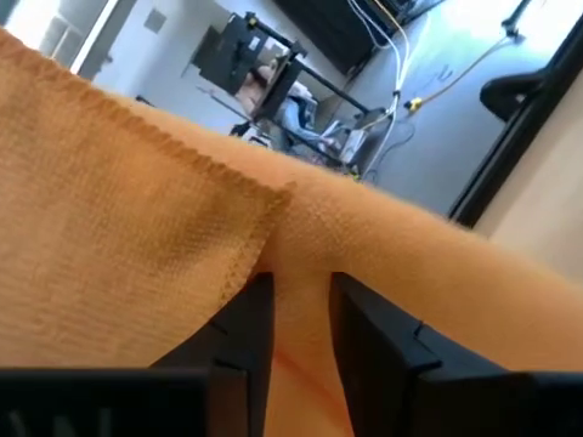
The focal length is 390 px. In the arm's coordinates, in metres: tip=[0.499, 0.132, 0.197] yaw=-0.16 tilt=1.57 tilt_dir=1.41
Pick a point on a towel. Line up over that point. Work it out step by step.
Towel: pixel (84, 219)
Going straight down, the gripper lands at: (305, 291)
Gap right in the picture: about -0.019 m
Gap up in the picture: about 0.002 m
Picture right, in the arm's axes = (cos(yaw), sin(yaw)) = (cos(-0.16), sin(-0.16)) = (0.987, -0.159)
Picture up, in the arm's axes = (-sin(yaw), cos(yaw)) = (0.159, 0.987)
Move = gap right * picture right + gap up * picture up = -0.019 * (0.987, -0.159) + 0.002 * (0.159, 0.987) = (-0.018, 0.005) m
New position = tip + move = (0.499, 0.132) + (-0.018, 0.005) = (0.481, 0.137) m
Length of the move = sqrt((-0.018)^2 + 0.005^2) = 0.019 m
Lined up already (within 0.02 m)? 0.019 < 0.02, so yes
